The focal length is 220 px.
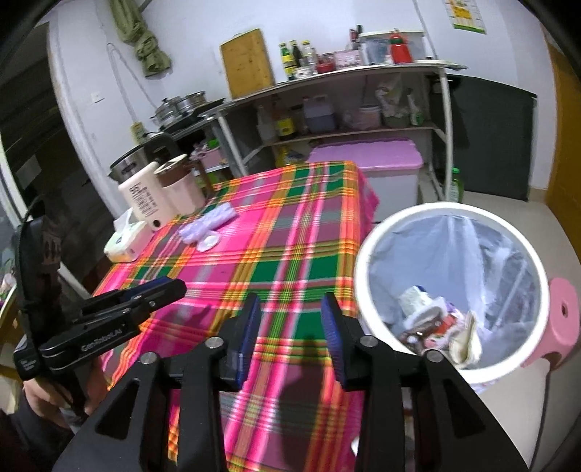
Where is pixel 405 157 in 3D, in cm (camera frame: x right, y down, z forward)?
(48.6, -36.1, 78.8)

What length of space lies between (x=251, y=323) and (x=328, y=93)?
4.224ft

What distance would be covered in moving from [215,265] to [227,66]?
4.525ft

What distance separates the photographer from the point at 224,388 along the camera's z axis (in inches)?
2.62

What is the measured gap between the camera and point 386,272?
271 millimetres

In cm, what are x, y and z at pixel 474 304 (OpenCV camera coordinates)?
(29.2, 9.4, 25.1)

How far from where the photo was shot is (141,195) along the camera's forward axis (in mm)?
450

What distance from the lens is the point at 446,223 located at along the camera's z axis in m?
0.259

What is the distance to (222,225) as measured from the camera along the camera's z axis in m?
0.407

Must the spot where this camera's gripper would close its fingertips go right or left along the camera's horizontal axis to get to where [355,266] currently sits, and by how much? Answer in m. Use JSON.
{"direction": "right", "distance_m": 0.075}

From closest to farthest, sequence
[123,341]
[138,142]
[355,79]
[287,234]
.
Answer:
[123,341]
[287,234]
[355,79]
[138,142]

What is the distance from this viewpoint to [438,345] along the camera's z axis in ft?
0.669

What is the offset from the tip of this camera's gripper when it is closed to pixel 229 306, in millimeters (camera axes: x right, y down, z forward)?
(-71, 38, 125)

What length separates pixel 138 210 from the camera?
0.465 m

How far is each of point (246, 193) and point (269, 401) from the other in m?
0.413

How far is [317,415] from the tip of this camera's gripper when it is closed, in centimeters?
10.1

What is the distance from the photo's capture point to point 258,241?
0.333 meters

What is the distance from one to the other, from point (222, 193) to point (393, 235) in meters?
0.410

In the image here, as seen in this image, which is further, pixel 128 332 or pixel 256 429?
pixel 256 429

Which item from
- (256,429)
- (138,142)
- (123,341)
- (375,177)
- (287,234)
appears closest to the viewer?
(123,341)

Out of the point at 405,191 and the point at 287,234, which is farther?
the point at 405,191

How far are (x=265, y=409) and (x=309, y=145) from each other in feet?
4.342

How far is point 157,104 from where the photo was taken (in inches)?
48.27

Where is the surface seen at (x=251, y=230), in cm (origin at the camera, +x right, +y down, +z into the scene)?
(-6.0, -2.2, 36.1)

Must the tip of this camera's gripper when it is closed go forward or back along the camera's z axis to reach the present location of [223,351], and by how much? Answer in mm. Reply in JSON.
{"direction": "back", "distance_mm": 54}

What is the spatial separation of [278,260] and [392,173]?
0.725 m

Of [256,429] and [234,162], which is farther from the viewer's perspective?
[234,162]
